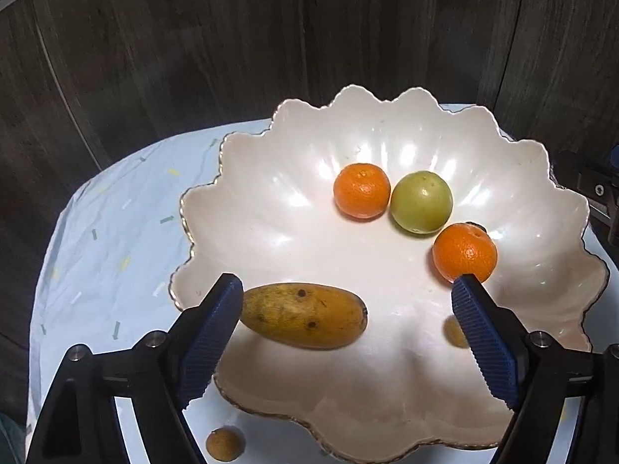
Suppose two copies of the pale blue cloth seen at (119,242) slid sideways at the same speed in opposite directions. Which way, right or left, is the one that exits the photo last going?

Right

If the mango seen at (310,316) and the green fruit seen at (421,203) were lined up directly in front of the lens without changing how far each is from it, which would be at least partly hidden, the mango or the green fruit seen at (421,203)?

The green fruit

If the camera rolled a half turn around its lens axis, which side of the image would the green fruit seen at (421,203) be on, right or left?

Left

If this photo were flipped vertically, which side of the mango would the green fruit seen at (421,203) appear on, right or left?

Right

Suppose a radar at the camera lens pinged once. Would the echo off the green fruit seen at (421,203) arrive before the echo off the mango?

No

